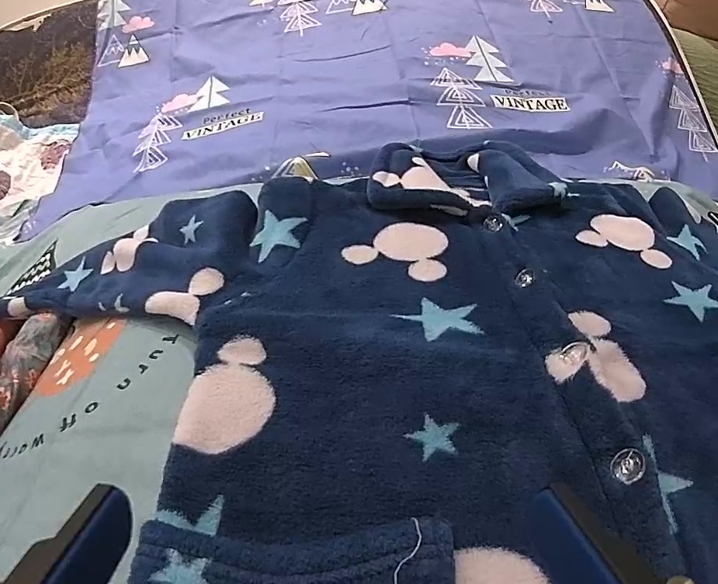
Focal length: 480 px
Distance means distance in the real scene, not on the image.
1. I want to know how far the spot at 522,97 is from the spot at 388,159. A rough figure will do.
56 centimeters
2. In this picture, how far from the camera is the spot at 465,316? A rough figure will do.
29 centimeters
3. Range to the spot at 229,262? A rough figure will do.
35 centimeters
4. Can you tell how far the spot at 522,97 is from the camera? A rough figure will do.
87 centimeters
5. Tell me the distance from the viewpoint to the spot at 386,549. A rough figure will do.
16 centimeters
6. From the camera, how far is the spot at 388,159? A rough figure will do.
47 centimeters
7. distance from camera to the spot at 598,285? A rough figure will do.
32 centimeters
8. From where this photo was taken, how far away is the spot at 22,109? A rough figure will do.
100 centimeters
